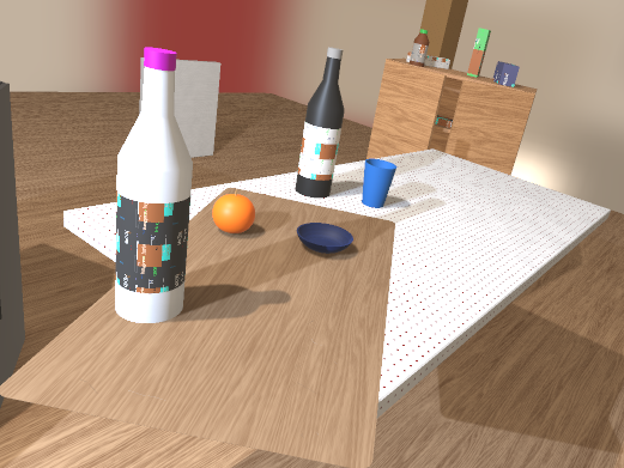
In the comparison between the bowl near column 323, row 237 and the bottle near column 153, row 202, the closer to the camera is the bottle.
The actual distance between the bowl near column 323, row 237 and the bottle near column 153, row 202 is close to 394 mm.
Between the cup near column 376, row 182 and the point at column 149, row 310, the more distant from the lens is the cup near column 376, row 182.
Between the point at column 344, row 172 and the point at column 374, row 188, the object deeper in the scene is the point at column 344, row 172.
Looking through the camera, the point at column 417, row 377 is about 633 mm away.
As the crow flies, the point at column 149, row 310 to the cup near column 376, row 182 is 594 mm.
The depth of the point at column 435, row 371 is 1959 mm.
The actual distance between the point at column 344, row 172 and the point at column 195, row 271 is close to 644 mm.
